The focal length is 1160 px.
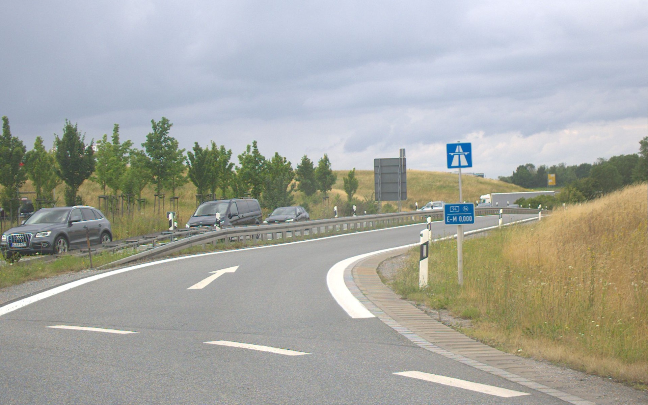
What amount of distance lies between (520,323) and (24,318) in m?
6.95

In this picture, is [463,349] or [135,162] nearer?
[463,349]

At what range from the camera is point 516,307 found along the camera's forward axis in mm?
14791

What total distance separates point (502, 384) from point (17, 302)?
10.5 metres

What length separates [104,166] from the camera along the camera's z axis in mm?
65258

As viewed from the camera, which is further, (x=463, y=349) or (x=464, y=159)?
(x=464, y=159)

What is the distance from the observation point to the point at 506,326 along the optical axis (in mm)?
13085

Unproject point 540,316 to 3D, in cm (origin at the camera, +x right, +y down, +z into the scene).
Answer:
(253, 135, 1340)

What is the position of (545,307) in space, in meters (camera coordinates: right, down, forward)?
(2.53, 1.22, 13.03)

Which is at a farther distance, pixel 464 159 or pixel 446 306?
pixel 464 159

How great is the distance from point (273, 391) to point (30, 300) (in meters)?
10.3

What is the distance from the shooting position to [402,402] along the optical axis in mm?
8422

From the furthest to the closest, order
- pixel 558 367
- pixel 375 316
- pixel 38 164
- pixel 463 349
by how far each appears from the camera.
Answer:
1. pixel 38 164
2. pixel 375 316
3. pixel 463 349
4. pixel 558 367

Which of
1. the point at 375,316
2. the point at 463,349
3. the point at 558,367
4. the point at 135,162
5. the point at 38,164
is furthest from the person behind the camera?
the point at 135,162

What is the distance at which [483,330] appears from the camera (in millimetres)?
13029

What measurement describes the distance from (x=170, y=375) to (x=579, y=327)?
4693mm

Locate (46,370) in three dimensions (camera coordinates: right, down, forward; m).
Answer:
(-2.43, 1.51, 10.19)

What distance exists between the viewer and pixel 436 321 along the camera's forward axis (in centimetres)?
1406

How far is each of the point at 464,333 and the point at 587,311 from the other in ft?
4.40

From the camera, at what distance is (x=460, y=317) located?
47.0 feet

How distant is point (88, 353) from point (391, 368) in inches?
127

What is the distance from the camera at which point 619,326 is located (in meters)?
12.0

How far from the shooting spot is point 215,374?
992cm
